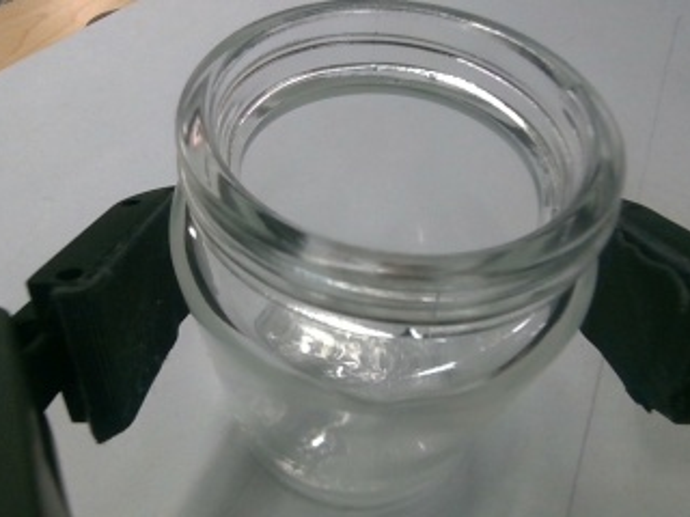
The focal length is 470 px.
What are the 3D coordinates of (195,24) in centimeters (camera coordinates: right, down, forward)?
(-8.9, -13.9, 27.7)

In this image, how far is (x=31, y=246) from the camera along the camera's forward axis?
17.3 centimetres

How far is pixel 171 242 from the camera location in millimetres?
91

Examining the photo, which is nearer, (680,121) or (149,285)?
(149,285)

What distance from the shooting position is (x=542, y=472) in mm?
134

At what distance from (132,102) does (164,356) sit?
0.182 meters

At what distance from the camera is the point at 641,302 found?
8.0cm

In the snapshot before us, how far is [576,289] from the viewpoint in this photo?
8.4 cm

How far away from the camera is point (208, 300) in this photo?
3.37 inches

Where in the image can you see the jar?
[395,248]

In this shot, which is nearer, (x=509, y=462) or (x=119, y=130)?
(x=509, y=462)

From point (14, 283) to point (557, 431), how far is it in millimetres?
187

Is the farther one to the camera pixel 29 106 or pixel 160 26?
pixel 160 26

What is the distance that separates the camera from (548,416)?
0.472ft

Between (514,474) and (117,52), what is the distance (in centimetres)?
27.5

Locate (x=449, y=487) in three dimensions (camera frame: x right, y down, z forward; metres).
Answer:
(0.029, 0.064, 0.130)

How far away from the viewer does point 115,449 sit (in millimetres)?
132
